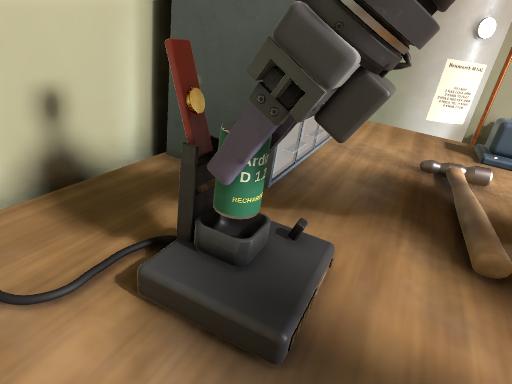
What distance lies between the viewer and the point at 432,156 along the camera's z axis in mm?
682

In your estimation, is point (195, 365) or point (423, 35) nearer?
point (423, 35)

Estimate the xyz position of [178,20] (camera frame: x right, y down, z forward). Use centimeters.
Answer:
(-9.2, -20.3, 40.7)

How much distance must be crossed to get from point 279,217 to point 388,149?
41.0cm

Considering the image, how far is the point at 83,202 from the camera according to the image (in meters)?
0.337

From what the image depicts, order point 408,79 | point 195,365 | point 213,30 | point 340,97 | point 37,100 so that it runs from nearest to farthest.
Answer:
1. point 340,97
2. point 195,365
3. point 37,100
4. point 213,30
5. point 408,79

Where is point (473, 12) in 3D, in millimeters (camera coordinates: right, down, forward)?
(859, -709, 1357)

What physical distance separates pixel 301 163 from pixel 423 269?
0.848ft

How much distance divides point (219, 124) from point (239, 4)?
135 mm

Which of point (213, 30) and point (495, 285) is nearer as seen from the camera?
point (495, 285)

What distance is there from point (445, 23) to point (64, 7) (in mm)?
1517

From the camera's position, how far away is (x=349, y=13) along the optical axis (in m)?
0.147

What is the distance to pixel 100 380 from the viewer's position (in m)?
0.180

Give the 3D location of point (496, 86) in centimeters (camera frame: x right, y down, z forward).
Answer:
(108.0, -47.4, 154.3)

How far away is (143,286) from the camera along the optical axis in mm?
228

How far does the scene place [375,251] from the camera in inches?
13.12

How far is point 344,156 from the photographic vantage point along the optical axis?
598 millimetres

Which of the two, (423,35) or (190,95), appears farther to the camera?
(190,95)

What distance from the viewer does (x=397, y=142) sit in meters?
0.745

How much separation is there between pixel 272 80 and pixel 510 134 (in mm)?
697

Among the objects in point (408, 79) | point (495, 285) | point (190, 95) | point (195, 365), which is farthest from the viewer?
point (408, 79)

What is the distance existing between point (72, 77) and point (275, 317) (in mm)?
321

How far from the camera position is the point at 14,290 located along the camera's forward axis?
0.741ft
